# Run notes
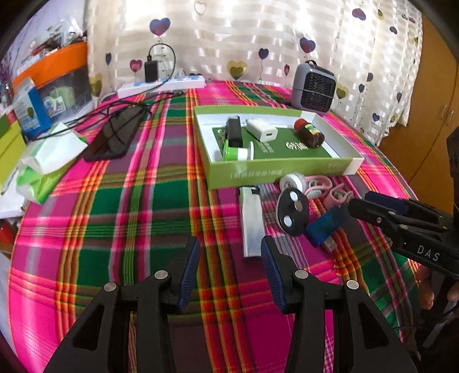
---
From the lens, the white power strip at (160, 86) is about 38.9 centimeters away.
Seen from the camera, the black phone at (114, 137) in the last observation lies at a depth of 22.1 centimeters.
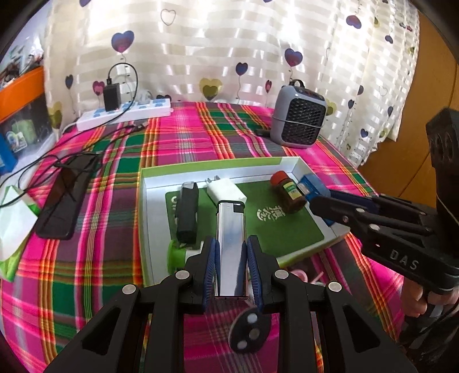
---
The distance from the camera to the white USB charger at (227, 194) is 20.6 centimeters.
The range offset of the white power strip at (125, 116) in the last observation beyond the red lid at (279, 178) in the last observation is 10.4 centimeters.
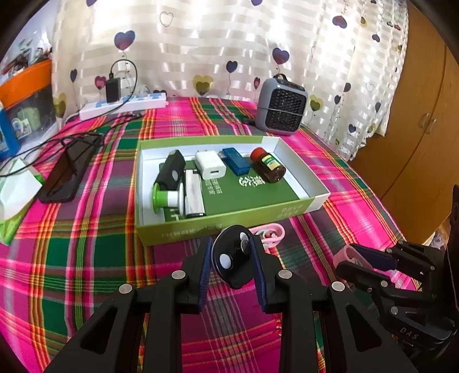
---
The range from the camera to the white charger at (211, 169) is 22.8 centimeters.
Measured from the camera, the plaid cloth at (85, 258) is 12.7 centimeters away.
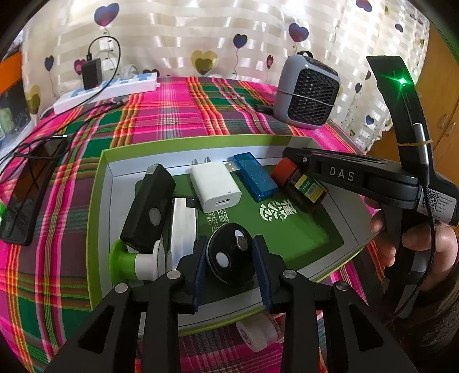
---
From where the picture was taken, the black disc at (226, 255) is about 10.6 centimeters away.
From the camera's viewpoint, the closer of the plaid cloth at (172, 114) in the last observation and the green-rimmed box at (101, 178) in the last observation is the green-rimmed box.
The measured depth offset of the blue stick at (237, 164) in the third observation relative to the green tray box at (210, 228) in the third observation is 8.2 centimeters.
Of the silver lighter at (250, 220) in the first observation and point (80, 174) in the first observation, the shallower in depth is the silver lighter at (250, 220) in the first observation.
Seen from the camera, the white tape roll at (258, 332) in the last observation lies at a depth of 7.6 centimeters.
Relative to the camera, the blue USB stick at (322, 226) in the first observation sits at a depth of 14.9 centimeters.
